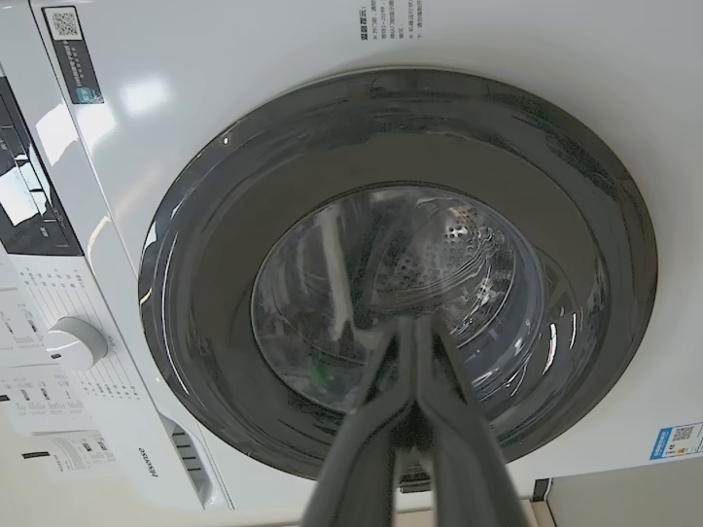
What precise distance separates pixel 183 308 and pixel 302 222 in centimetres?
14.1

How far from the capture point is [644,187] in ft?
1.337

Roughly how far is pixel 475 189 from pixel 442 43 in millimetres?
120

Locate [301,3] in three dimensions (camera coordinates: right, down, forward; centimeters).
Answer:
(-3.7, -19.6, 36.1)

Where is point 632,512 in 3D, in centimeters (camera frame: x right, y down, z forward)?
(59.2, 53.1, 94.7)

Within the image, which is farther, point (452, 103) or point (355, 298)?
point (355, 298)

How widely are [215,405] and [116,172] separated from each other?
260mm

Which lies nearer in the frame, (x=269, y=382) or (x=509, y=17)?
(x=509, y=17)

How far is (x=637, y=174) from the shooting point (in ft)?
1.315

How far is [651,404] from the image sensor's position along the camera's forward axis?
1.848 feet

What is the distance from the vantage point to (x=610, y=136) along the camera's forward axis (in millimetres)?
384

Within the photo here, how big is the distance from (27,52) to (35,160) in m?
0.093

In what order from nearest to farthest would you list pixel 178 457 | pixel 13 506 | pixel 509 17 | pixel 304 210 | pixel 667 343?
1. pixel 509 17
2. pixel 304 210
3. pixel 667 343
4. pixel 178 457
5. pixel 13 506

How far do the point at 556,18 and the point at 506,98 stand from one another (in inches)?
3.01

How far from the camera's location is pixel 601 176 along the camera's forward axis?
37.2cm

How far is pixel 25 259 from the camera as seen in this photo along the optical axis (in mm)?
504

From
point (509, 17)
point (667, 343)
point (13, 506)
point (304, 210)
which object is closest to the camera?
point (509, 17)

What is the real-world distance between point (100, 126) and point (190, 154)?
0.074 m

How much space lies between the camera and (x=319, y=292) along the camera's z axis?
1.742 feet

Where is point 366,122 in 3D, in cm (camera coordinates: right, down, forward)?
(1.2, -10.7, 36.2)

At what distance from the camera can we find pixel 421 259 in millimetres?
512

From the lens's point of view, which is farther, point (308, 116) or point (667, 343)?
point (667, 343)

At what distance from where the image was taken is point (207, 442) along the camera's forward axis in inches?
25.23
